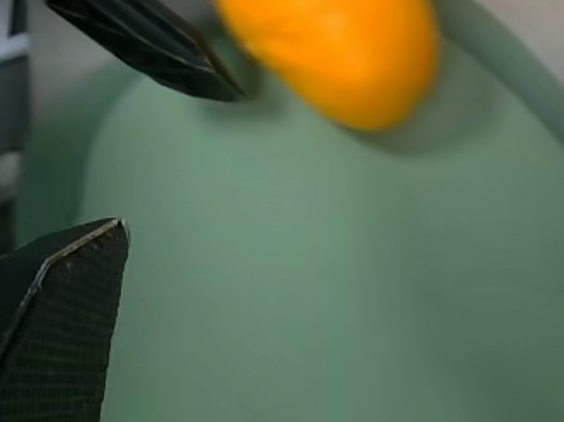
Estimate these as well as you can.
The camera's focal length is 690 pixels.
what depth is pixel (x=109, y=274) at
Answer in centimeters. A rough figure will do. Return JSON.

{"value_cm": 10}

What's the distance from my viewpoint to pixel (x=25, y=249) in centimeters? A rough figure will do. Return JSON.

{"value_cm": 8}

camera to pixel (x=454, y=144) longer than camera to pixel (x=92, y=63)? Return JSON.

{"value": false}

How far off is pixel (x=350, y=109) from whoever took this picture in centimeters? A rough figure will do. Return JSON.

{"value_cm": 23}

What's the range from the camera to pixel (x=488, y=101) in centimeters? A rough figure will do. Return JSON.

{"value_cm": 25}

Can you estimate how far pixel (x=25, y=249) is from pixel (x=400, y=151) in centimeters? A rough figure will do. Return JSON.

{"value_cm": 18}

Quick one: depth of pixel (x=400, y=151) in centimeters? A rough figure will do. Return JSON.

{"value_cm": 24}

